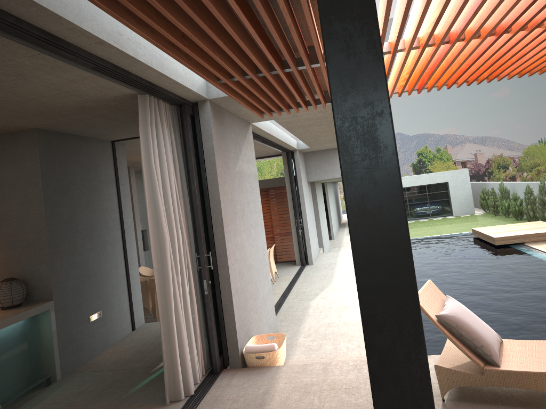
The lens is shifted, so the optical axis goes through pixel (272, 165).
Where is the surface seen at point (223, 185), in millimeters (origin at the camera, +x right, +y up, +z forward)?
(-567, -231, 5419)

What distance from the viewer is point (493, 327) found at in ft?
20.5

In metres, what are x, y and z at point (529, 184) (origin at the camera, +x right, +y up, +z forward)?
(11.90, -0.91, 21.84)

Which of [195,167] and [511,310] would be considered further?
[511,310]

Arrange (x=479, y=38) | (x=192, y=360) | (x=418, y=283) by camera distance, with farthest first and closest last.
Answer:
(x=418, y=283) > (x=192, y=360) > (x=479, y=38)

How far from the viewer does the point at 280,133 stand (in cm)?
1046

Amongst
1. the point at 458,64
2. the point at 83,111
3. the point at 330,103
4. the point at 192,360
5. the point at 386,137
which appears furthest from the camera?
the point at 330,103

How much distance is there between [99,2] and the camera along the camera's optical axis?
2114mm

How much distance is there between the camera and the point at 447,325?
3.81 meters

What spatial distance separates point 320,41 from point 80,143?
428 centimetres

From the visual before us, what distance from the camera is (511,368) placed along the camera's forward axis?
357 cm

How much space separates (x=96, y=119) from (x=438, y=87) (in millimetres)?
4023

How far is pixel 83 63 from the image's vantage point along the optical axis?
3359mm

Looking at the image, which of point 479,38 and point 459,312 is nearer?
point 479,38

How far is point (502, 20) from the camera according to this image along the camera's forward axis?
10.3ft

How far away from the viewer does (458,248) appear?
12.8 metres

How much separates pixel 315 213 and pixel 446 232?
7486mm

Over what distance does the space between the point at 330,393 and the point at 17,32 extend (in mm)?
3733

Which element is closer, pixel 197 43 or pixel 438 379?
pixel 197 43

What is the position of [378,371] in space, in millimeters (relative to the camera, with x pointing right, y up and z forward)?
(222, -434, 986)

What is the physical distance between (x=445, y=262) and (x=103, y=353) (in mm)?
7982

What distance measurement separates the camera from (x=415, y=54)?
396 centimetres

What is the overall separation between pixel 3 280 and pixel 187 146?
8.66 ft
